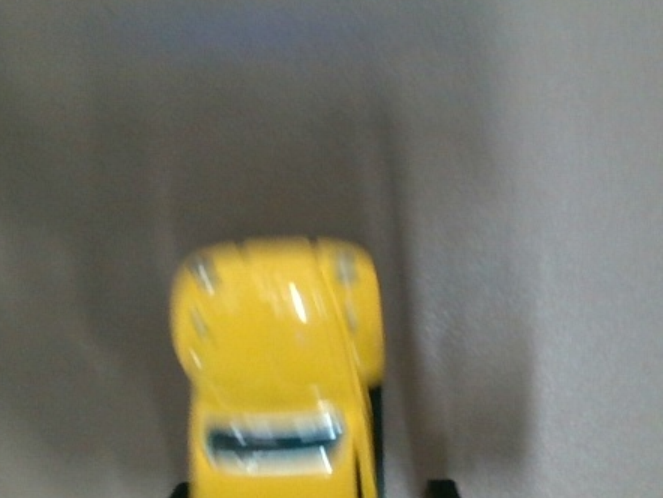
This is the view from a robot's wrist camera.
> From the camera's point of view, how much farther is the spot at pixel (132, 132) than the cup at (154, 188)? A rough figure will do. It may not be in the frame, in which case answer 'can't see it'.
can't see it
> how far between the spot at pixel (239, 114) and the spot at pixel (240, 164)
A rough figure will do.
1 cm.
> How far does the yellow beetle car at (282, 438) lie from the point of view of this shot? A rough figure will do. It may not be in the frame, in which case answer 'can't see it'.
11 cm.
